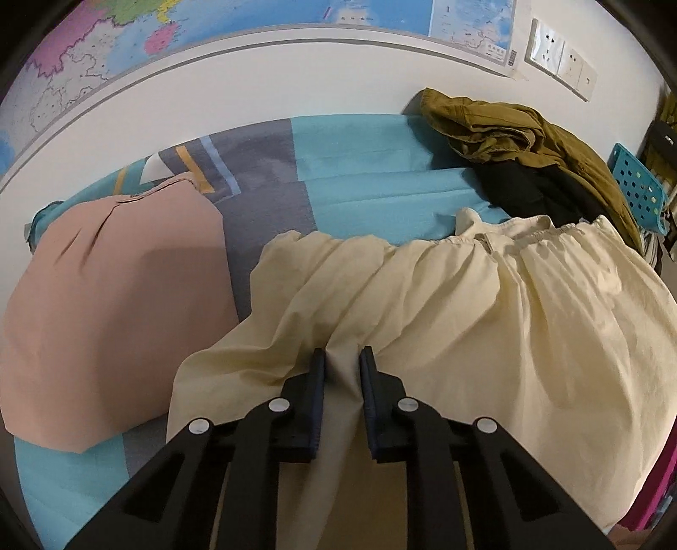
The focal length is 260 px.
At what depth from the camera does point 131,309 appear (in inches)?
4.17

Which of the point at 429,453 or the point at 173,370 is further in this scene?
the point at 173,370

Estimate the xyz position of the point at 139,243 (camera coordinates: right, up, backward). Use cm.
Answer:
(-12.7, 3.1, -12.9)

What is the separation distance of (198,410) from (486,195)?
29.4 centimetres

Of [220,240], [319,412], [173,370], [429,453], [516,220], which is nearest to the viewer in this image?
[429,453]

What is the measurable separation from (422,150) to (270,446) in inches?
12.90

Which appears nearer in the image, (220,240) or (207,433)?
(207,433)

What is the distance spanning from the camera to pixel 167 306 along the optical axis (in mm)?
119

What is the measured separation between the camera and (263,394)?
0.303ft

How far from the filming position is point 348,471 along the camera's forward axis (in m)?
0.079

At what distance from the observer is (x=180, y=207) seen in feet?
0.515

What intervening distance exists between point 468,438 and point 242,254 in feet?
0.569

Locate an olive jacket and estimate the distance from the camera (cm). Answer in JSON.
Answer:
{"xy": [508, 127], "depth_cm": 19.0}

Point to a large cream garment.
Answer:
[466, 317]

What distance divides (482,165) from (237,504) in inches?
12.40

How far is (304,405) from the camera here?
0.260 feet

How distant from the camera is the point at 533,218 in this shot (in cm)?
20.5

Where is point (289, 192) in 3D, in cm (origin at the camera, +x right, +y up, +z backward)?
(-4.5, 9.0, -22.1)

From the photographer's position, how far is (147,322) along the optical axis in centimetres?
10.9

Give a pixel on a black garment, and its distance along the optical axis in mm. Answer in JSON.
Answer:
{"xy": [521, 190], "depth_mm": 204}
